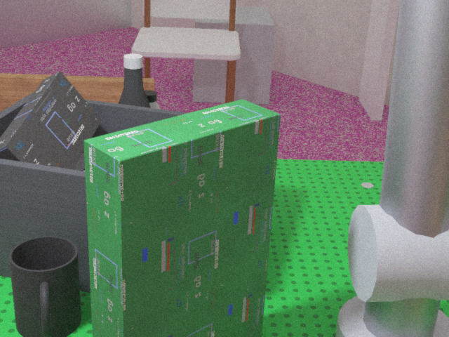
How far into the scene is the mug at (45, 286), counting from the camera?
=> 756mm.
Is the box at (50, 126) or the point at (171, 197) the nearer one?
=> The point at (171, 197).
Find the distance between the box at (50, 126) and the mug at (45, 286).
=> 268mm.
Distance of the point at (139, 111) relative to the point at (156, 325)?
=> 458mm.
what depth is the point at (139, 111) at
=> 1046mm.
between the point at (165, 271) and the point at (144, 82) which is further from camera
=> The point at (144, 82).
